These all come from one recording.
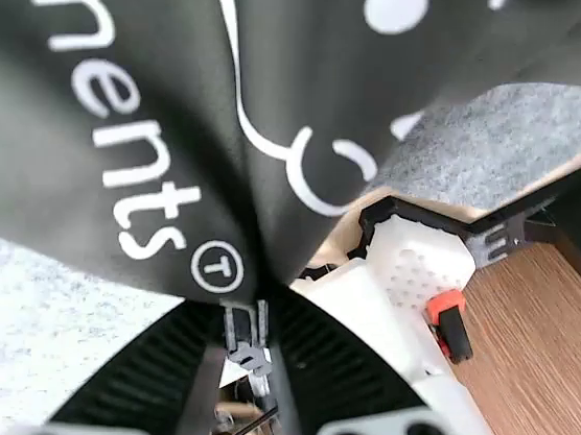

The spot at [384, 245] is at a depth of eight inches.
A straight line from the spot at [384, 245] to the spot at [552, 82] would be four inches long.
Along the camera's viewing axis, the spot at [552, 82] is seven inches out.
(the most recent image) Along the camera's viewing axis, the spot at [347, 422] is three inches out.
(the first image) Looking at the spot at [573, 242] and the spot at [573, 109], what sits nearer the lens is the spot at [573, 109].
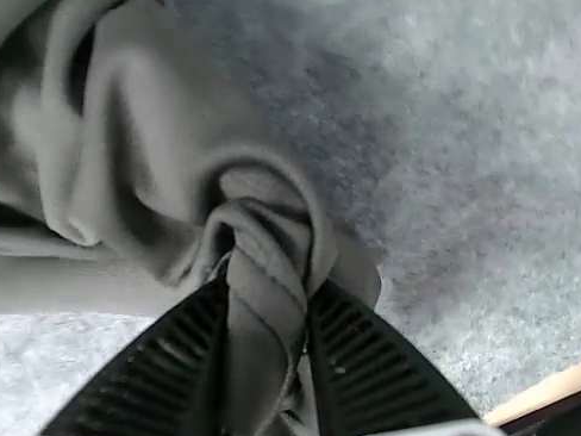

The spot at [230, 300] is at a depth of five inches.
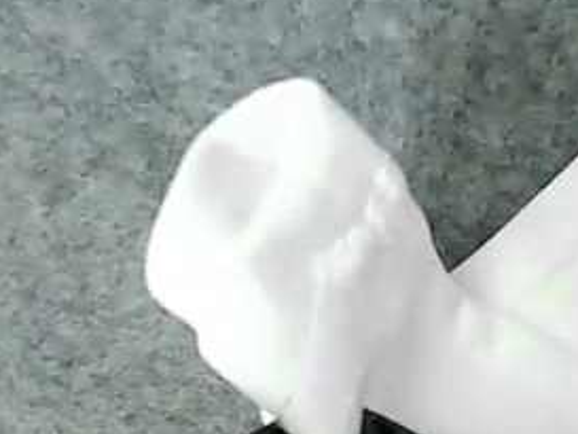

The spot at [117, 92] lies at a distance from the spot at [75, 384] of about two inches.
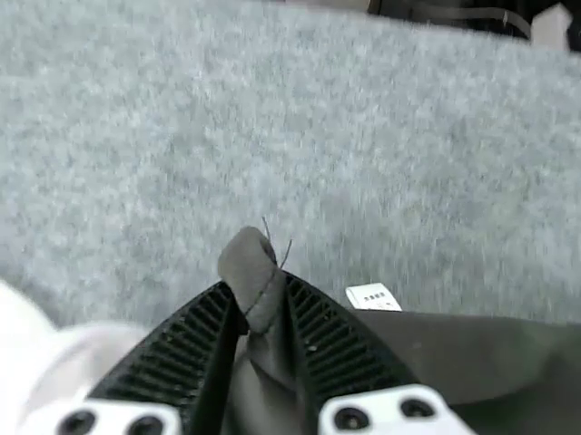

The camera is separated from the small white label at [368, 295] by eight inches.
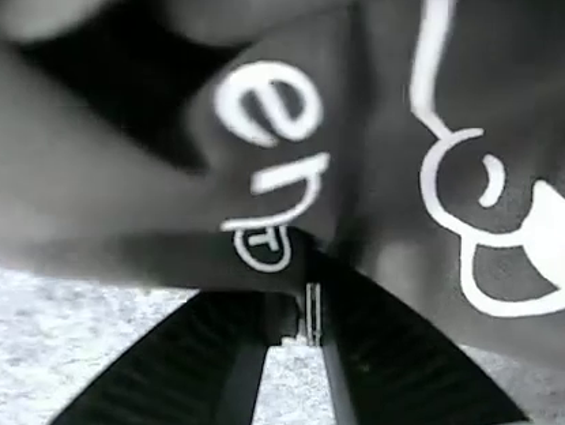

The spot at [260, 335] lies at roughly five inches from the camera.
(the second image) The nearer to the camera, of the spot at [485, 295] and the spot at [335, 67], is the spot at [335, 67].
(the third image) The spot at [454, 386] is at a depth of six inches.
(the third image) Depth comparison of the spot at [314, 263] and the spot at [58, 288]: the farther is the spot at [58, 288].
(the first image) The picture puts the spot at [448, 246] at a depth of nine inches.
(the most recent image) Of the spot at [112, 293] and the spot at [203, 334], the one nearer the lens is the spot at [203, 334].
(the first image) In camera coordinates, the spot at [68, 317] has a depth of eight inches.
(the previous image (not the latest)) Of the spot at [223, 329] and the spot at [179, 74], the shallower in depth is the spot at [223, 329].
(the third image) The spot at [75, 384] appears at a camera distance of seven inches.
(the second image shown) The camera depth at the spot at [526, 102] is seven inches.
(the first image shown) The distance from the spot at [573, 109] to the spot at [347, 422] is seven inches.
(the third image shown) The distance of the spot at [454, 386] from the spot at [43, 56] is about three inches.
